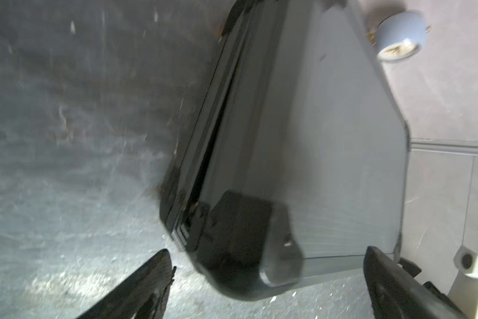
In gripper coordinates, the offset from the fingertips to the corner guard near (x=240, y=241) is 1.3 centimetres to the left, 0.8 centimetres up and 0.6 centimetres forward.
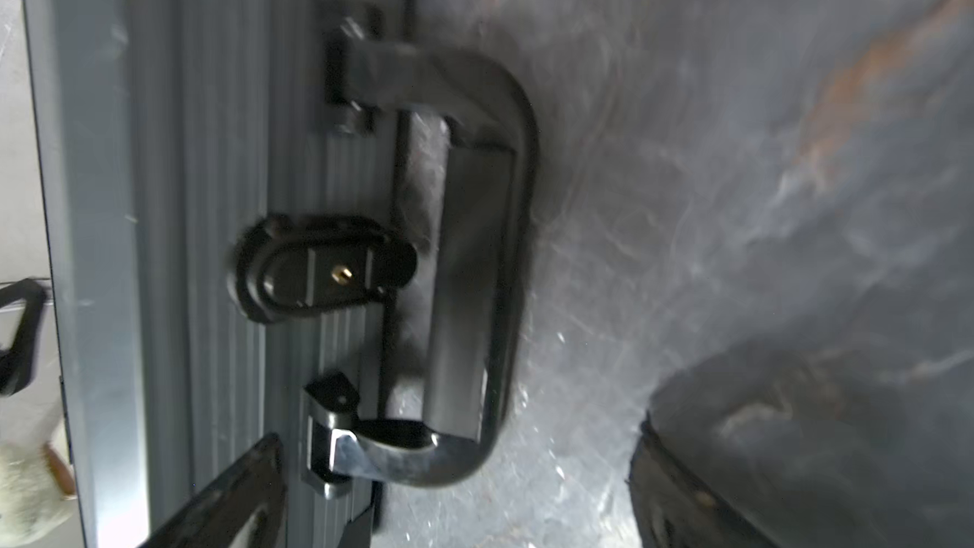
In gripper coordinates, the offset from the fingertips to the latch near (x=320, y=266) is 4.8 centimetres to the left, 2.8 centimetres up and 3.9 centimetres forward.
